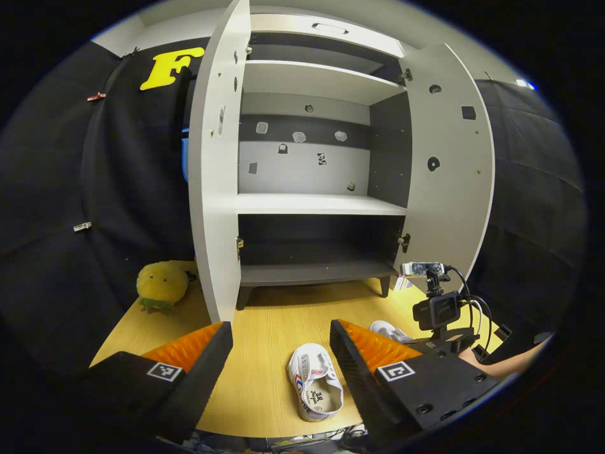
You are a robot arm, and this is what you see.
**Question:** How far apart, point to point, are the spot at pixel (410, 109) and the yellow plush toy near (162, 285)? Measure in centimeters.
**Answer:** 93.0 cm.

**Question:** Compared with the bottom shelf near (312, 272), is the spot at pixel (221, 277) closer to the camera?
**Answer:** Yes.

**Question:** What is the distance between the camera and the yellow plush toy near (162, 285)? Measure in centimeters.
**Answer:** 45.9 cm.

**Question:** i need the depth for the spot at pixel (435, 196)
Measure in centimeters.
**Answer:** 42.0 cm.

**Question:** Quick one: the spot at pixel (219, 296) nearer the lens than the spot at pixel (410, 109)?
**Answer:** Yes.

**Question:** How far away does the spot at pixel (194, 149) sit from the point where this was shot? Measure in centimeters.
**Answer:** 17.1 cm.

